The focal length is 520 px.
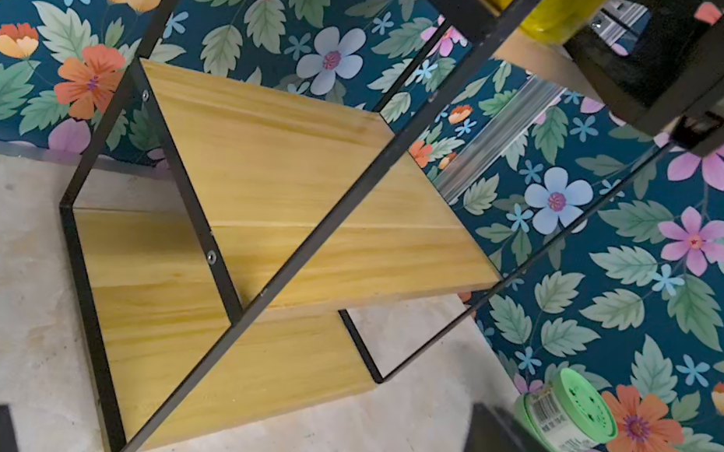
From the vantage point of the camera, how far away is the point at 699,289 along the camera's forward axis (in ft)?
2.413

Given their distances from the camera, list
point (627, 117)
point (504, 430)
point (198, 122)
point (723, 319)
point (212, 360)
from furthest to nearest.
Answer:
1. point (723, 319)
2. point (198, 122)
3. point (212, 360)
4. point (627, 117)
5. point (504, 430)

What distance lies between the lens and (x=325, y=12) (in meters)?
0.543

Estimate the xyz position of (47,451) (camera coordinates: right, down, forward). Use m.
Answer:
(-0.204, 0.137, 0.327)

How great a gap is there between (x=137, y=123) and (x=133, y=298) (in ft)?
0.646

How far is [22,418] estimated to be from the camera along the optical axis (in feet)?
1.068

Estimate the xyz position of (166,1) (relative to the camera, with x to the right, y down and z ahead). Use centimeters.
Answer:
(-13.3, -14.3, 32.2)

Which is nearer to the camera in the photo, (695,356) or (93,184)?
(93,184)

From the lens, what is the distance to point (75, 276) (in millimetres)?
392

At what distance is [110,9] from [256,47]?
0.528 feet

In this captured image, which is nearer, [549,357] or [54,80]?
[54,80]

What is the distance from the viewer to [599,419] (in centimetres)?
63.3

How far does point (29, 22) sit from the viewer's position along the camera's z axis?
15.17 inches

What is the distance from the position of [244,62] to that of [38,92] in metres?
0.212

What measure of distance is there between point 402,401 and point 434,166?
38.6 cm

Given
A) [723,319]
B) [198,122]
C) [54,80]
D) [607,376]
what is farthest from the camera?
[607,376]

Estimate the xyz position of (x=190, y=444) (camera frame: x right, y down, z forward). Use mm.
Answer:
(-132, 153, 402)

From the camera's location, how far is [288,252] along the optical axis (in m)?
0.322

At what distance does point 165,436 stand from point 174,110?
22.0cm

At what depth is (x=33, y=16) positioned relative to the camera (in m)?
0.384

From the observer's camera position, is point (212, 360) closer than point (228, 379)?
Yes

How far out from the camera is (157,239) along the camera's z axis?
481mm

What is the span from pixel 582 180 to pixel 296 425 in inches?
21.01
